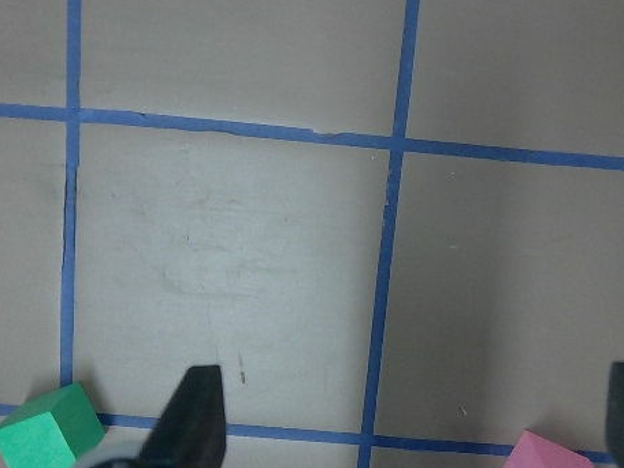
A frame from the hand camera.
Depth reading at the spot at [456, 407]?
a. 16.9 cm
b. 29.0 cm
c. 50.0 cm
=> c. 50.0 cm
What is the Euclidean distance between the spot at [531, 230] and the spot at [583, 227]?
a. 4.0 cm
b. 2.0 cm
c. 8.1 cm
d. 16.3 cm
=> a. 4.0 cm
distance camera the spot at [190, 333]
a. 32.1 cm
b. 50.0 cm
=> b. 50.0 cm
